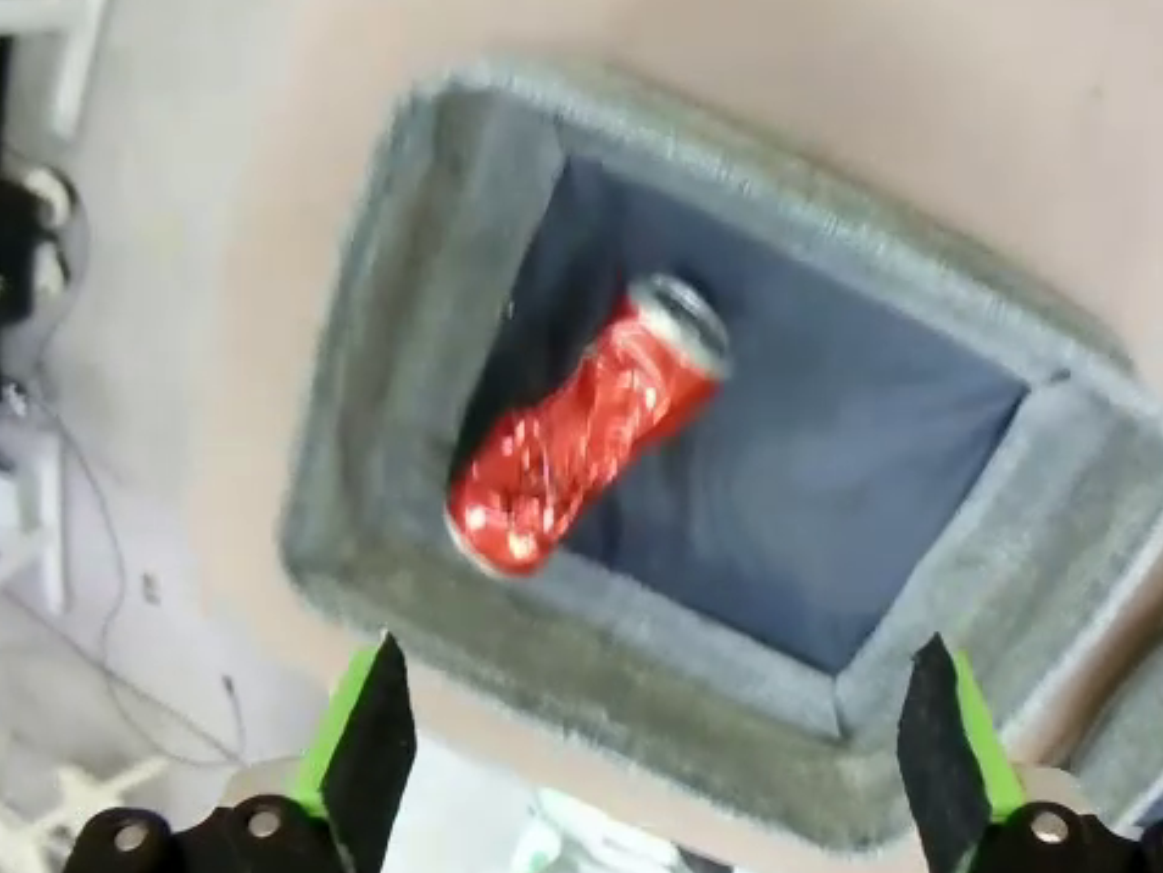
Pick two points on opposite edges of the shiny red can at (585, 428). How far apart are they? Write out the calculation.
Physical size ~ 13.6 cm
Edges: (464, 552), (707, 305)
Size in pixels = sqrt((707 - 464)**2 + (552 - 305)**2) = 346 px
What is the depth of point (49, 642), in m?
1.93
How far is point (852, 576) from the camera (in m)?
0.37
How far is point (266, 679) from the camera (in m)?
1.74
